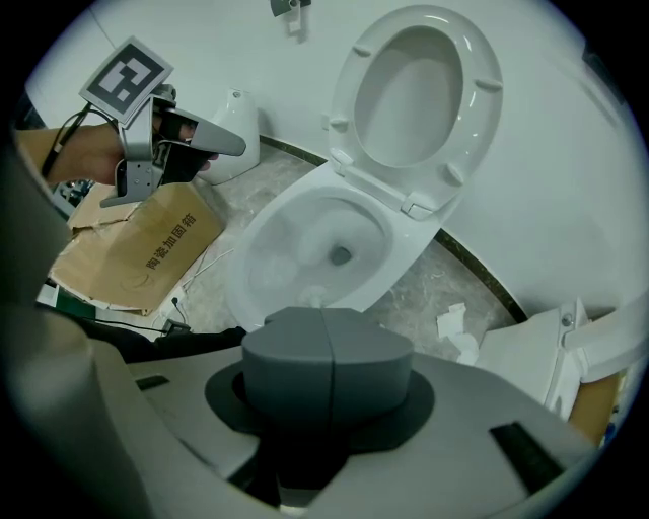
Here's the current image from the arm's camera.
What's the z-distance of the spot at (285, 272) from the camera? 0.435 metres.
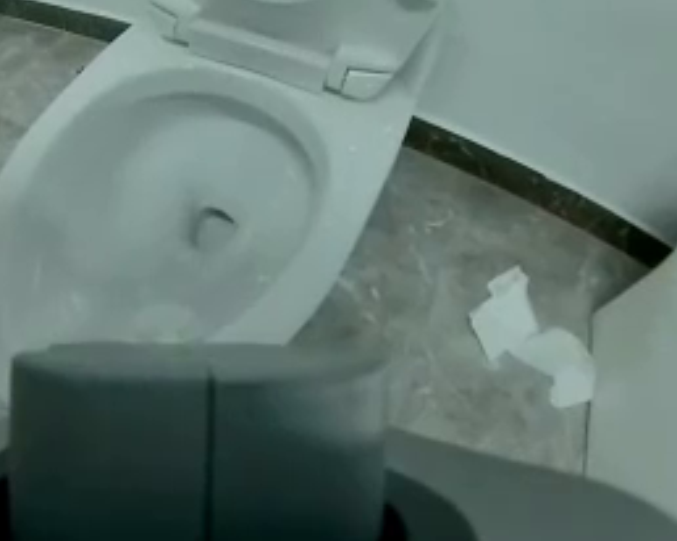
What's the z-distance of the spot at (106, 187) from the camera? 0.415 metres.
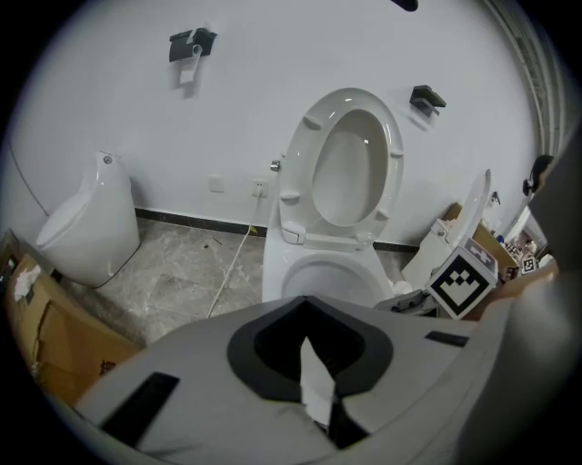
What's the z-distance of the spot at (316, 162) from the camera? 0.298 metres.
